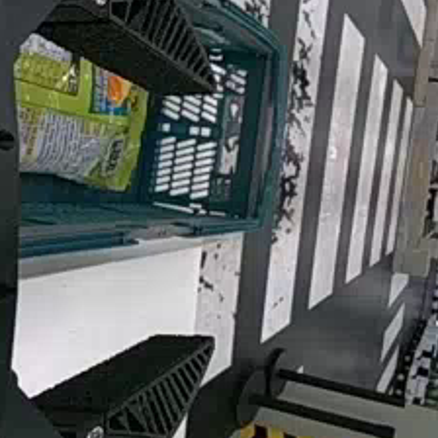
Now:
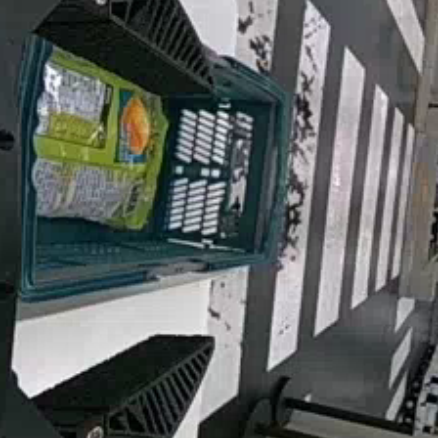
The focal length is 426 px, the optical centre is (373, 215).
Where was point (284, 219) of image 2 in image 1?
[279, 191]
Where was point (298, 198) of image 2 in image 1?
[293, 170]
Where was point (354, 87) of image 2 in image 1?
[353, 57]
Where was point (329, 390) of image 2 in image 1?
[322, 362]
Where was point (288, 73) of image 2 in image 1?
[285, 39]
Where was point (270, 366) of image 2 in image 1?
[264, 338]
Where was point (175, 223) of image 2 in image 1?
[161, 186]
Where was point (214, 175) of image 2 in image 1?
[204, 133]
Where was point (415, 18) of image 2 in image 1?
out of view
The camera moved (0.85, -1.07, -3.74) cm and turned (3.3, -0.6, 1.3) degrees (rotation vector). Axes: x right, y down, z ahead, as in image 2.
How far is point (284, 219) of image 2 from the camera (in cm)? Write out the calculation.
Match in image 1: (279, 191)
Lens distortion: small
With the camera's turn undone = (279, 191) rotated by (-3.3, 0.6, -1.3) degrees = (284, 218)
Disparity in y = 218 − 219 = -1 px, too small to triangulate
Depth by eye ≈ 256.2 cm
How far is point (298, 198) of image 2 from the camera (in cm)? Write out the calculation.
Match in image 1: (293, 170)
Lens distortion: small
With the camera's turn undone = (293, 170) rotated by (-3.3, 0.6, -1.3) degrees = (297, 197)
Disparity in x = 297 − 298 = -1 px, too small to triangulate
Depth by eye ≈ 271.1 cm
